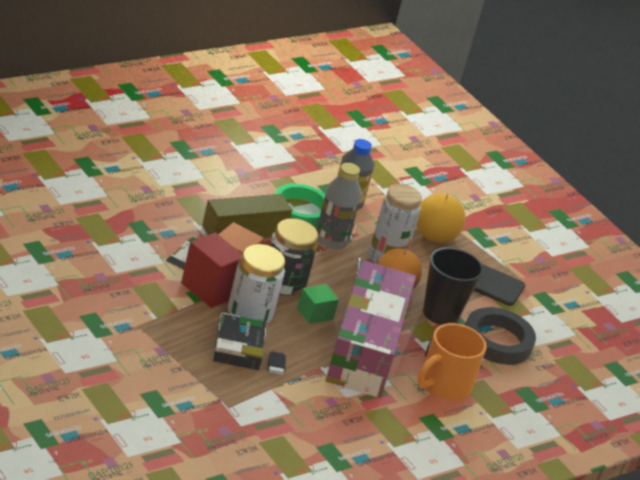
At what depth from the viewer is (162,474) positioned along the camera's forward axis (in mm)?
2675

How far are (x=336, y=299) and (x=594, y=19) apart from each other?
3.066 metres

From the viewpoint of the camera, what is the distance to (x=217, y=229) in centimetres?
311.7

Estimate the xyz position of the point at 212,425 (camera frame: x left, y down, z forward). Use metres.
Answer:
(0.150, 0.260, 2.778)

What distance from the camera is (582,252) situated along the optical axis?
3337 mm

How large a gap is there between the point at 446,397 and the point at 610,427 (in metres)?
0.254

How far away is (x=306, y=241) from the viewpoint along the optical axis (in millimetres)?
3008

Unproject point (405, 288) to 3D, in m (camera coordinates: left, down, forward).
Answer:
(-0.129, 0.073, 2.998)

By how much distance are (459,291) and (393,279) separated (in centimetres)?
10.6

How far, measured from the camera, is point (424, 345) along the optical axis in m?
3.033

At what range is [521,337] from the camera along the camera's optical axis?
308.8 cm

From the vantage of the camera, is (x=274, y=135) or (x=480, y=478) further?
(x=274, y=135)

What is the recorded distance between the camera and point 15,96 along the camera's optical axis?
3350mm

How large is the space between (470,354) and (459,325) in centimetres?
5.0

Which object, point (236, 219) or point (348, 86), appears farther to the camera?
point (348, 86)

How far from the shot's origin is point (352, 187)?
313.3 cm

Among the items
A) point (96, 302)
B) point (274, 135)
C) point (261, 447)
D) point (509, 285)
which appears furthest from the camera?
point (274, 135)
